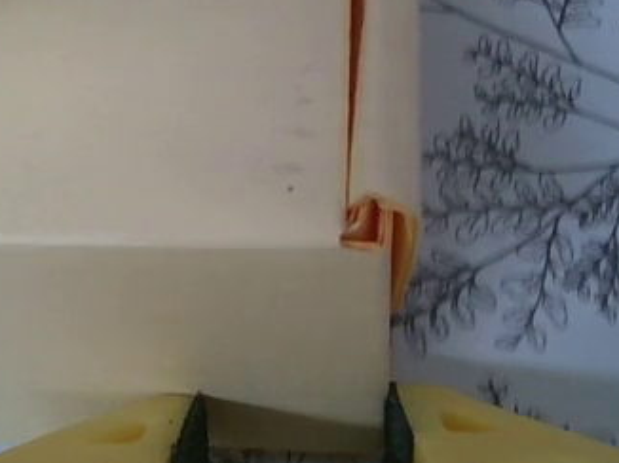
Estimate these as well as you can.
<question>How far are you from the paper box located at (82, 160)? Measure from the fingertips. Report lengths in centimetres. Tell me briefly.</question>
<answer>4.3 cm from the fingertips.</answer>
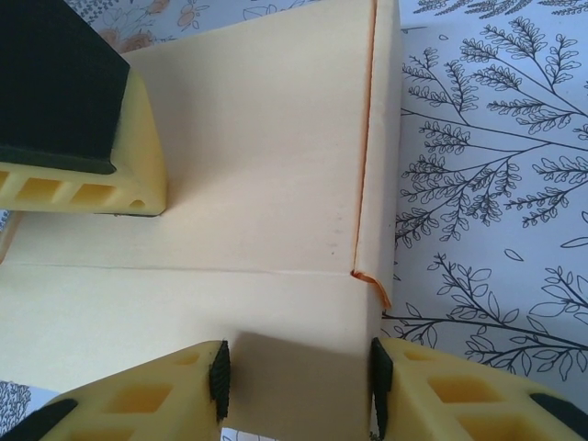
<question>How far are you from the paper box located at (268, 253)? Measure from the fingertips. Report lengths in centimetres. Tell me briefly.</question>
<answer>2.9 cm from the fingertips.</answer>
